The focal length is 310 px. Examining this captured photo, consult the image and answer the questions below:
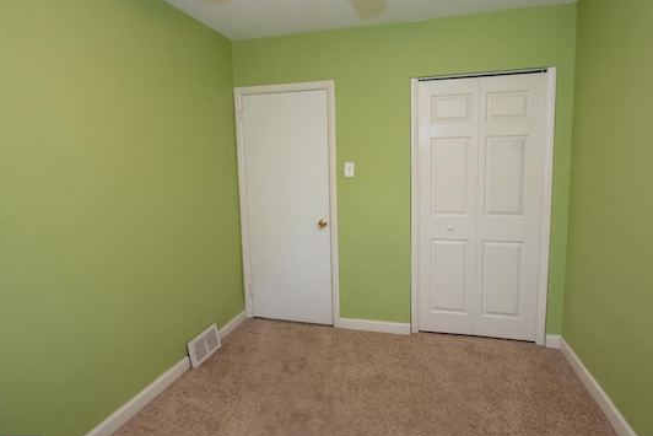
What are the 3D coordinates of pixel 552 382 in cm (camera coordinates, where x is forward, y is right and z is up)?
(189, 141, -101)

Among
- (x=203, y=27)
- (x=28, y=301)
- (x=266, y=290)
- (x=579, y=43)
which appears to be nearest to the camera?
(x=28, y=301)

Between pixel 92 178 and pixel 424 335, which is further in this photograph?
pixel 424 335

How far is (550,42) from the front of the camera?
1.94 metres

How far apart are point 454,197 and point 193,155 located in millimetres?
1925

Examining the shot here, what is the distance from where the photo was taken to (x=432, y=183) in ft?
7.65

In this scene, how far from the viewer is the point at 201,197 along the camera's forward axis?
7.75ft

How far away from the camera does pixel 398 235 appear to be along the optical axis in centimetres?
245

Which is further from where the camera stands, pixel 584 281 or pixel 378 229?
pixel 378 229

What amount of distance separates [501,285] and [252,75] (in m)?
2.59

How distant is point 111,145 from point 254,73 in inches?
51.5

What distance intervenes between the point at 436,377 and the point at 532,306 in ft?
3.07

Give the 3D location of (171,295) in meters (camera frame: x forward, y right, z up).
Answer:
(2.13, -0.99, -0.49)

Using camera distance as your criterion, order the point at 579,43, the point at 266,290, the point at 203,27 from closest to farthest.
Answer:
1. the point at 579,43
2. the point at 203,27
3. the point at 266,290

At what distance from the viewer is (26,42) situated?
1.35 metres

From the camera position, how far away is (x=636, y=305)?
139cm

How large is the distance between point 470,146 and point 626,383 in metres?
1.57

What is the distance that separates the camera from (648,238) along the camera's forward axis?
1.29 metres

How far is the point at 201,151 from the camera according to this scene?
2340 millimetres

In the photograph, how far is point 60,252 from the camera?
1.53 metres

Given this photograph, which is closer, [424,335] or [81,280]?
[81,280]

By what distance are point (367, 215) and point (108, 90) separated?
179cm

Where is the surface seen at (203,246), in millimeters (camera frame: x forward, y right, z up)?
(2405, -896, -200)
